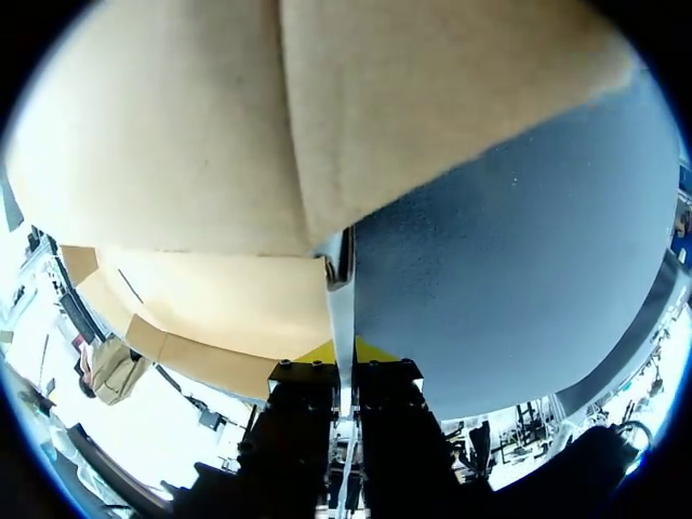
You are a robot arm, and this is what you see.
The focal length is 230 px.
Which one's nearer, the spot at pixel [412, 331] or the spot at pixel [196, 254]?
The spot at pixel [196, 254]

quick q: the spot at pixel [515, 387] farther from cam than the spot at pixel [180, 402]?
No

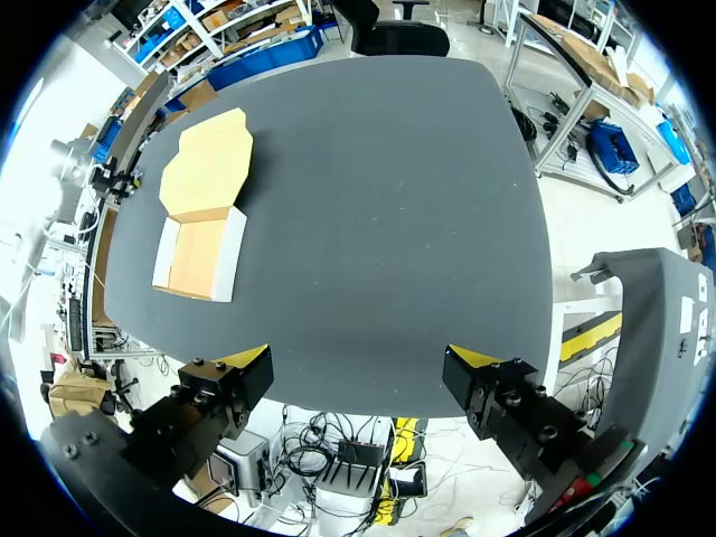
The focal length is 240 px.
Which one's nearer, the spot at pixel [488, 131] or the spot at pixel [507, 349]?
The spot at pixel [507, 349]

